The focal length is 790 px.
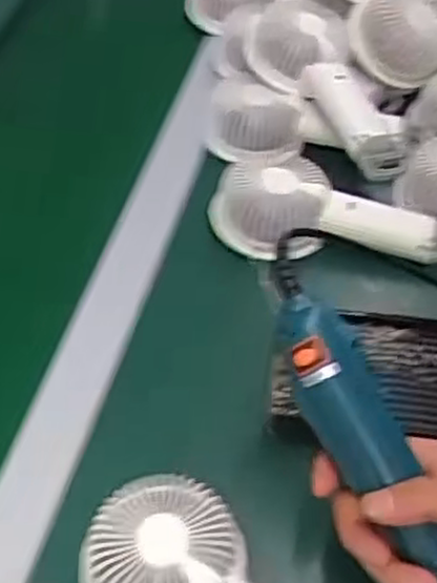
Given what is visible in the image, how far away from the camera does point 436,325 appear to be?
53.9cm

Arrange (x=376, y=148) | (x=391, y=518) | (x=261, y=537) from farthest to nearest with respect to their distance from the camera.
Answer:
(x=376, y=148) → (x=261, y=537) → (x=391, y=518)

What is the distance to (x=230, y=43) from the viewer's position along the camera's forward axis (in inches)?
27.65

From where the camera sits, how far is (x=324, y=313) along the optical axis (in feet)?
1.357

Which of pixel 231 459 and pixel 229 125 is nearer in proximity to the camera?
pixel 231 459

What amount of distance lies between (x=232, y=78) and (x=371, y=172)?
0.519 feet

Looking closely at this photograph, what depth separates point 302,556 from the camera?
46.1 centimetres

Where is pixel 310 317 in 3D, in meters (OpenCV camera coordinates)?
(0.048, 0.014, 0.416)

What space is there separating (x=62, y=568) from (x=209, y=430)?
0.464 feet

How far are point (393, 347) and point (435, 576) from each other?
0.170 meters

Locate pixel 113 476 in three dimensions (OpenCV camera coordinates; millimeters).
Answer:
(-73, 129, 553)

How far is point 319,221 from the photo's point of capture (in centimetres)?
58.0

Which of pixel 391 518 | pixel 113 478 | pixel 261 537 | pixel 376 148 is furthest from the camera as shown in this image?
pixel 376 148

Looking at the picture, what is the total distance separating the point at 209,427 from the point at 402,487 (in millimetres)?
220

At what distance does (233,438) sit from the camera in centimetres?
59.2

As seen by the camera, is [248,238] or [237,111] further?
[237,111]

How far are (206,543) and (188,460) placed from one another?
0.481 ft

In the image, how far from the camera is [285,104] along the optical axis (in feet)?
2.149

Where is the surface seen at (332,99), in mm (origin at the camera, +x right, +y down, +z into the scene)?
(97, -163, 671)

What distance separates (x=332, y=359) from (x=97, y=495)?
22.1 cm

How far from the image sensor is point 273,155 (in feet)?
2.149

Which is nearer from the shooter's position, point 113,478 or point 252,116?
point 113,478

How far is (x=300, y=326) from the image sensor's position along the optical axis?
0.418 meters
